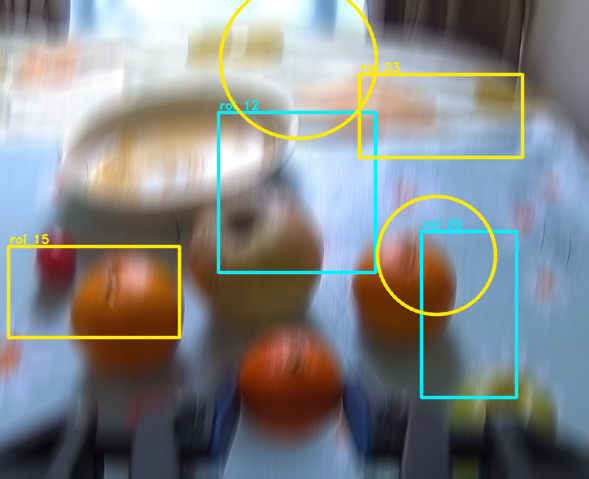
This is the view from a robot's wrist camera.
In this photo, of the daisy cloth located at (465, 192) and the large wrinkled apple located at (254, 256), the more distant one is the daisy cloth.
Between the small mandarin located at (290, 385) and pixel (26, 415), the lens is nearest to the small mandarin located at (290, 385).
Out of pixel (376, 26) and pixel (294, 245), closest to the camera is pixel (294, 245).
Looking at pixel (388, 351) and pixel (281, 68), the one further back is pixel (281, 68).
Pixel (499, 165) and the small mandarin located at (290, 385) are 35 cm apart.
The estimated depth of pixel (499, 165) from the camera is 39 cm.
